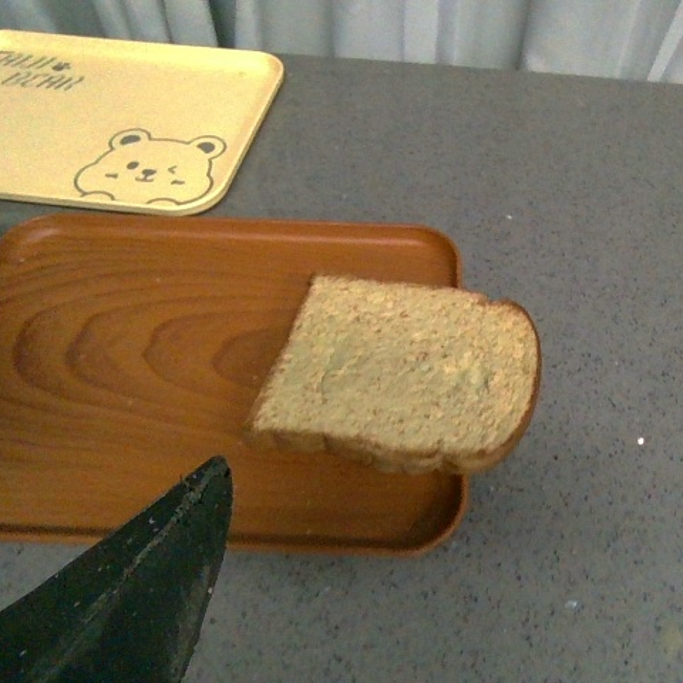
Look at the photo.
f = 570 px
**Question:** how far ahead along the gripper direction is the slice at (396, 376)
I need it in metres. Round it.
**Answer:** 0.17 metres

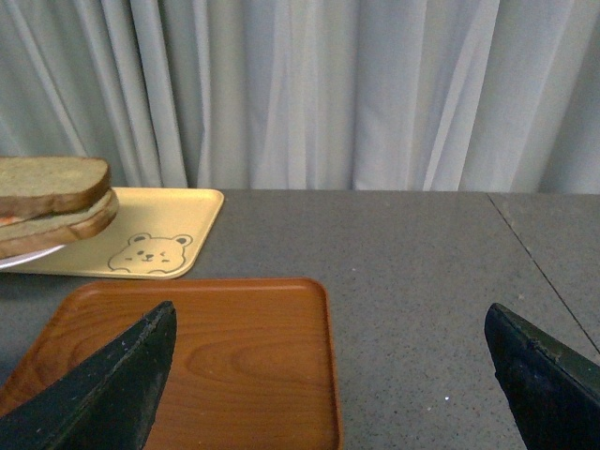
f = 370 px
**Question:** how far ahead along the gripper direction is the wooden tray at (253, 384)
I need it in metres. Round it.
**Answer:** 0.15 metres

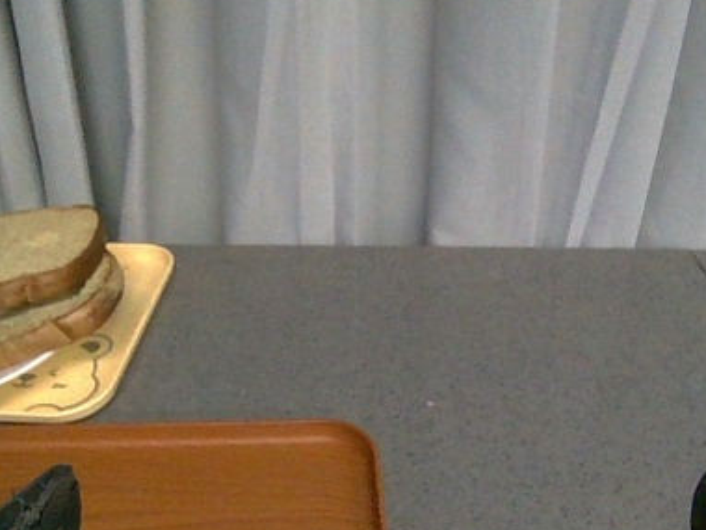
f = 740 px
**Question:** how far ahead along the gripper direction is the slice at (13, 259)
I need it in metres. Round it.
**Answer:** 0.37 metres

